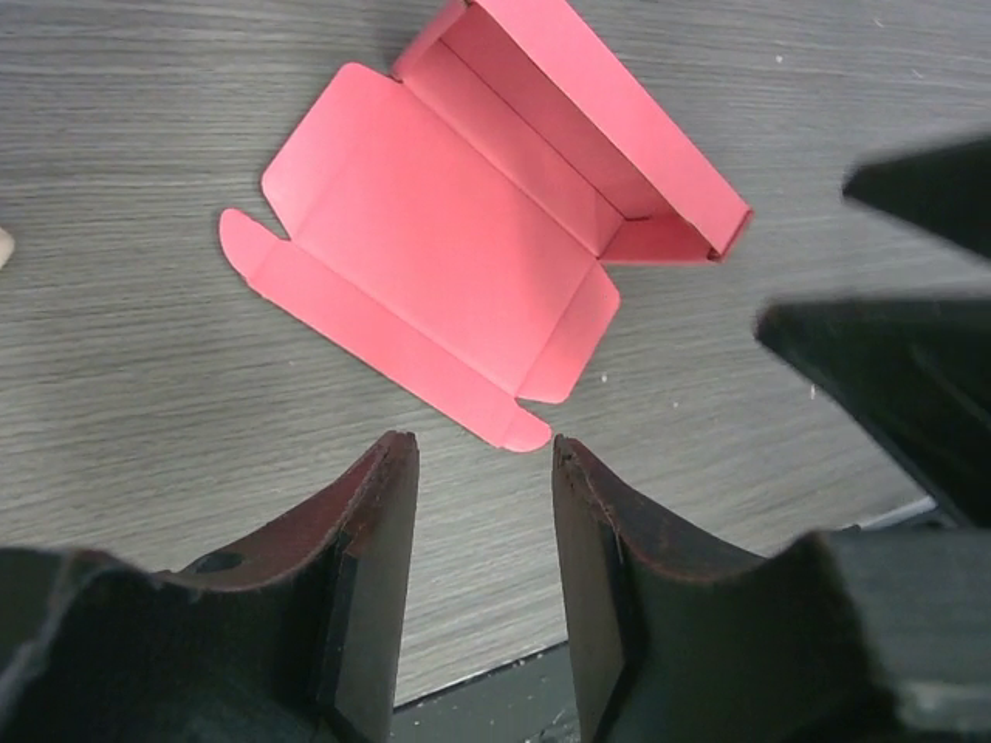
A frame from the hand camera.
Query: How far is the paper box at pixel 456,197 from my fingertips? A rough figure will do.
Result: 0.14 metres.
